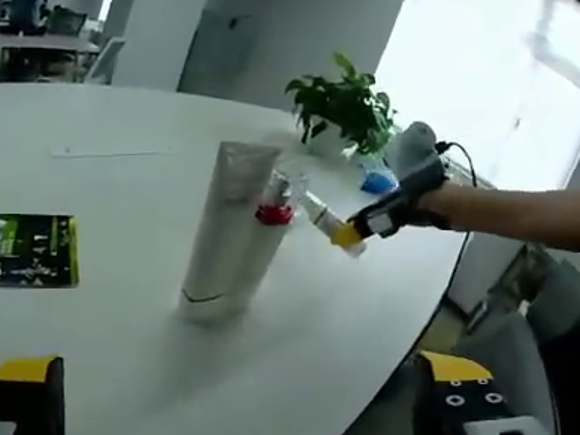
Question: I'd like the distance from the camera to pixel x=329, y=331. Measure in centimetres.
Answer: approximately 37 centimetres

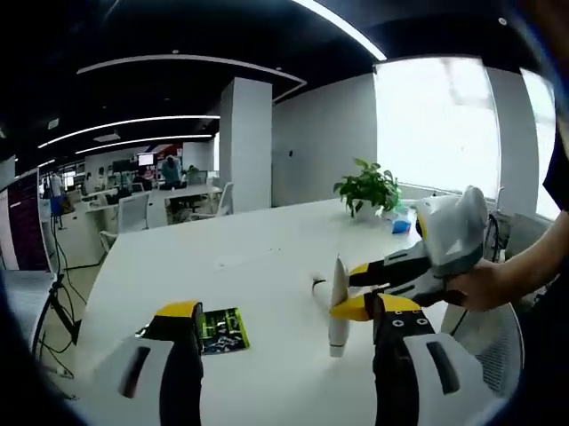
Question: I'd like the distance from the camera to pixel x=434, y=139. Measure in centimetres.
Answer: approximately 171 centimetres

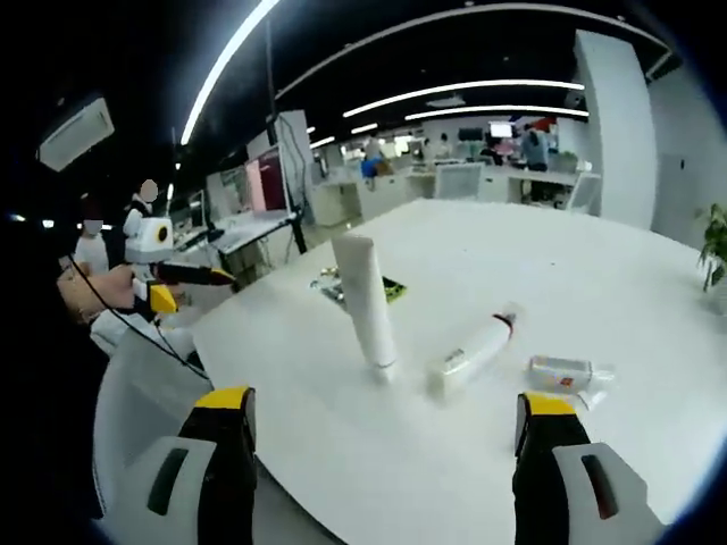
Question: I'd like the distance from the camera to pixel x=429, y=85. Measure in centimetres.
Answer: approximately 363 centimetres

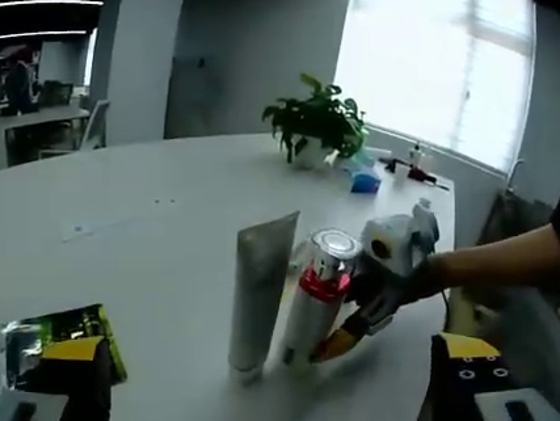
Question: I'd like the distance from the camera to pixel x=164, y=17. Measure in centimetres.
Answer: approximately 232 centimetres

